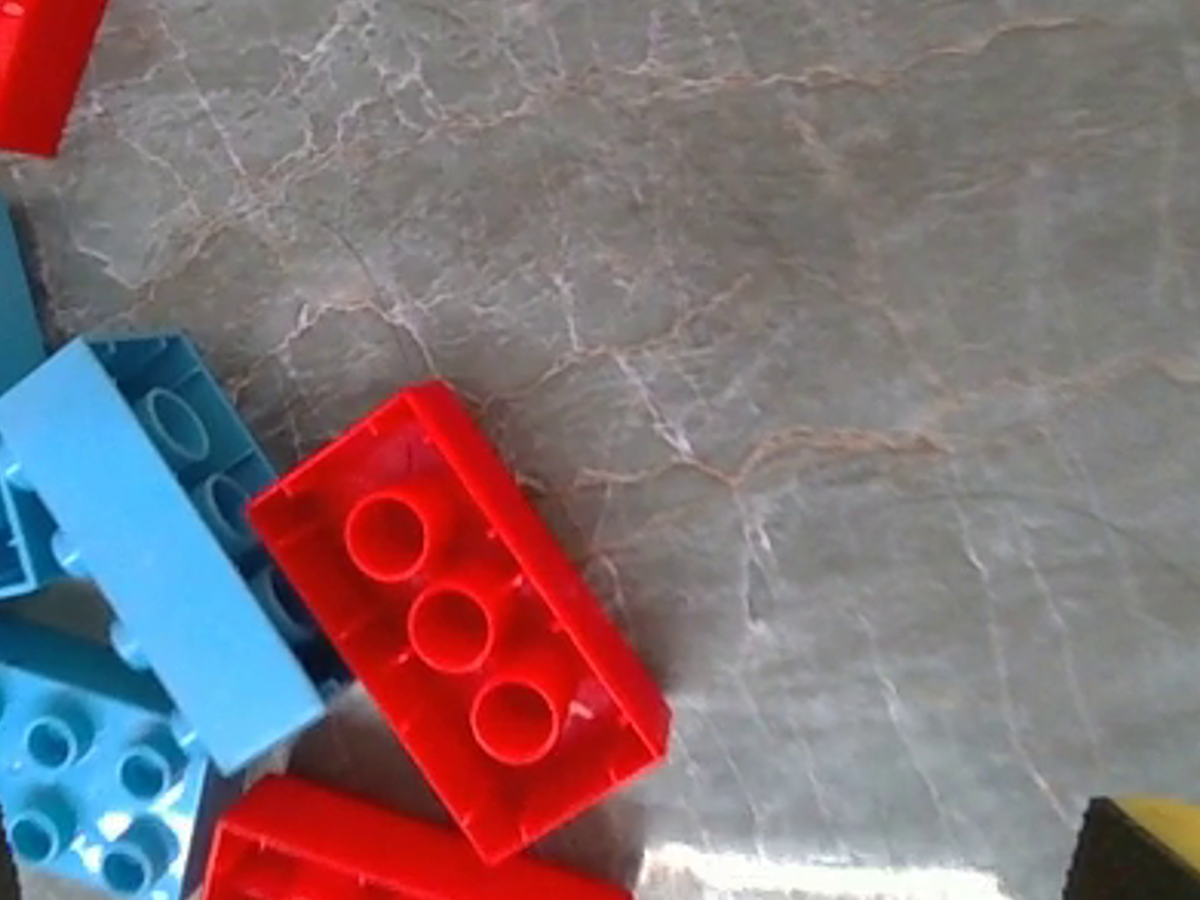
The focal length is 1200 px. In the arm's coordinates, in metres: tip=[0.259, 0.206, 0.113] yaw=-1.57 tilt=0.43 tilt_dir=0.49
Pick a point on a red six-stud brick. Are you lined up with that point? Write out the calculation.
Red six-stud brick: pixel (461, 618)
Going straight down, the gripper lands at: (670, 580)
Error right in the picture ≈ -0.030 m
Error up in the picture ≈ -0.003 m
Picture right, in the arm's axes = (cos(yaw), sin(yaw)) = (cos(-1.57), sin(-1.57)) = (0.001, -1.000)
Picture up, in the arm's axes = (-sin(yaw), cos(yaw)) = (1.000, 0.001)
Move = error right × picture right + error up × picture up = -0.030 × (0.001, -1.000) + (-0.003) × (1.000, 0.001) = (-0.003, 0.030) m
New position = tip + move = (0.259, 0.206) + (-0.003, 0.030) = (0.256, 0.236) m
Distance to move = √((-0.003)² + 0.030²) = 0.030 m
Lined up (within 0.02 m)? 0.030 ≥ 0.02, so no
